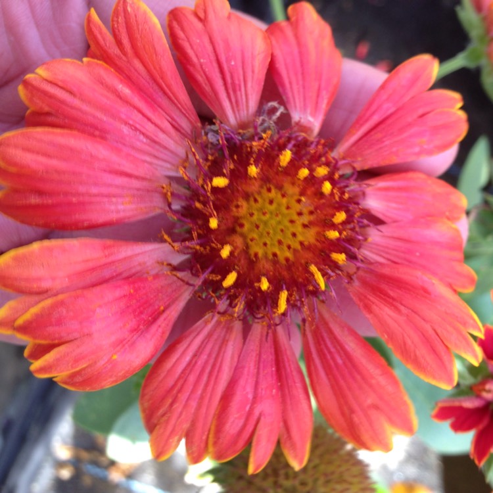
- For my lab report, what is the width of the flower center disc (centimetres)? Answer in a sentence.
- It's about 3.1cm across.
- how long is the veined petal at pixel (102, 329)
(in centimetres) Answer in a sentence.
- I make the veined petal at pixel (102, 329) about 2.5cm.
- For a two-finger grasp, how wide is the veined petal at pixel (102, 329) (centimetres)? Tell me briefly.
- Best guess: 1.5cm.
